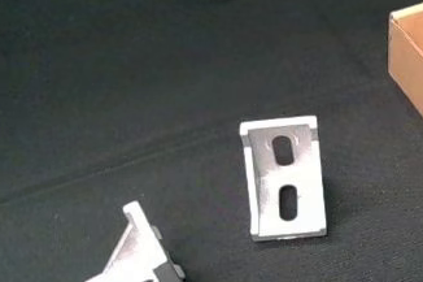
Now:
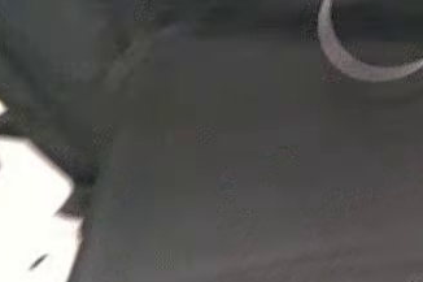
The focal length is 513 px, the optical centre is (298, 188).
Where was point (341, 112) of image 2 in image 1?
[189, 13]
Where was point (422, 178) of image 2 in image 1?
[267, 54]
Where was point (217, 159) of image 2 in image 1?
[72, 74]
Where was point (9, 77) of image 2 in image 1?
out of view
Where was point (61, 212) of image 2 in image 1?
out of view
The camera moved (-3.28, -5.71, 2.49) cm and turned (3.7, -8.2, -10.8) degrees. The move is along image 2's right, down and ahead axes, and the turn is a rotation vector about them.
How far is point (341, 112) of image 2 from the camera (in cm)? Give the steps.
Same point in image 1: (189, 13)
Lens distortion: small
Corrected for the turn = (189, 13) rotated by (-3.7, 8.2, 10.8) degrees = (295, 42)
Disparity in y = 42 - 112 = -70 px
Pixels from centre = 42 - 188 = -146 px
Depth = (focal length × move down - pixels from centre × move ahead) / disparity = (513 × (-5.71) - (-146) × 2.49) / (-70) = (-2929.23 - (-363.54)) / (-70) = -2565.69 / (-70) = 36.7 cm
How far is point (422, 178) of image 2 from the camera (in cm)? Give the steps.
Same point in image 1: (267, 54)
Lens distortion: small
Corrected for the turn = (267, 54) rotated by (-3.7, 8.2, 10.8) degrees = (362, 92)
Disparity in y = 92 - 178 = -86 px
Pixels from centre = 92 - 188 = -96 px
Depth = (focal length × move down - pixels from centre × move ahead) / disparity = (513 × (-5.71) - (-96) × 2.49) / (-86) = (-2929.23 - (-239.04)) / (-86) = -2690.19 / (-86) = 31.3 cm
